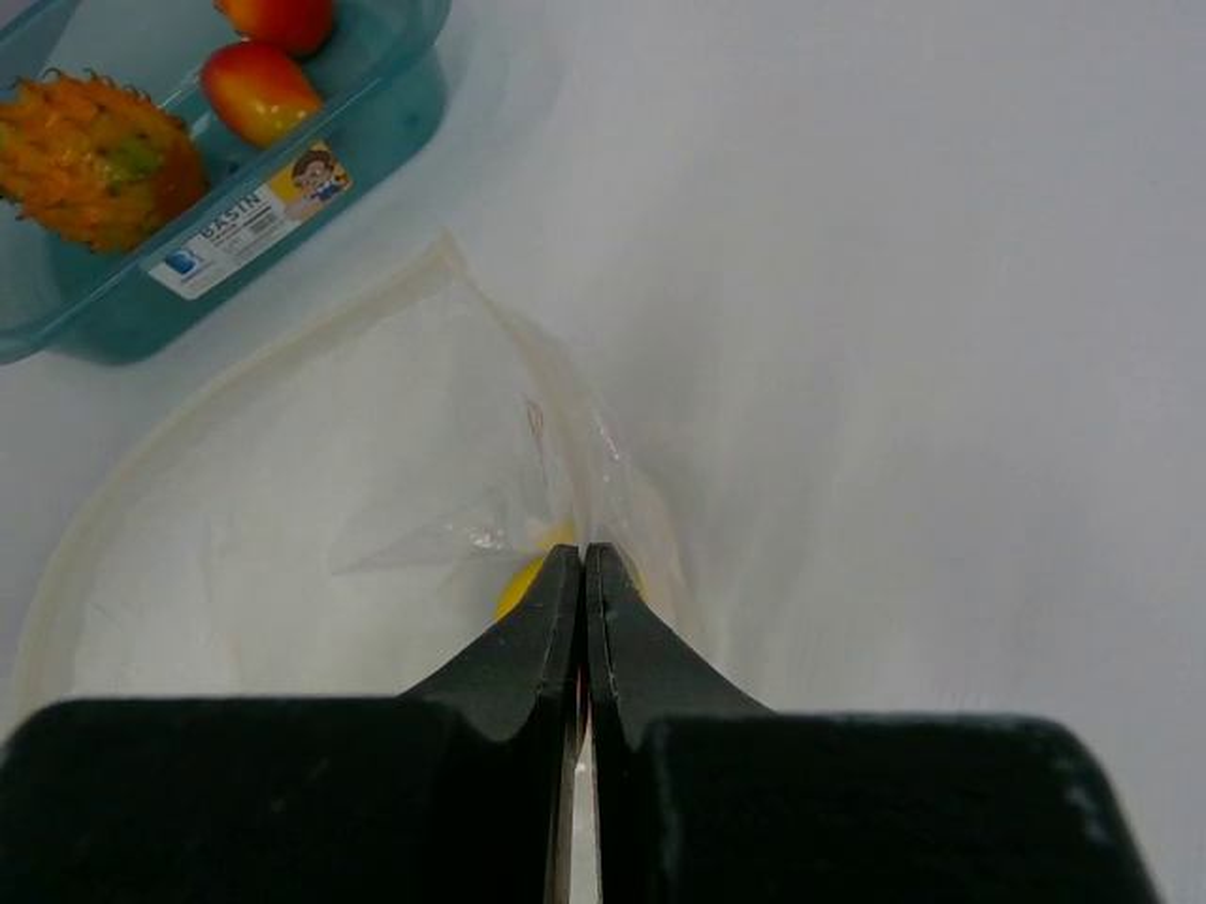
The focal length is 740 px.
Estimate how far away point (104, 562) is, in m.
0.395
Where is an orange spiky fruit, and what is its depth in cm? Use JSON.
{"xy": [98, 164], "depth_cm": 42.0}
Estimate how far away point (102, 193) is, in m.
0.426
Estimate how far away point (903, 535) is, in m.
0.342
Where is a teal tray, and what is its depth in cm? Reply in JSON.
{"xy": [110, 309], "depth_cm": 41.7}
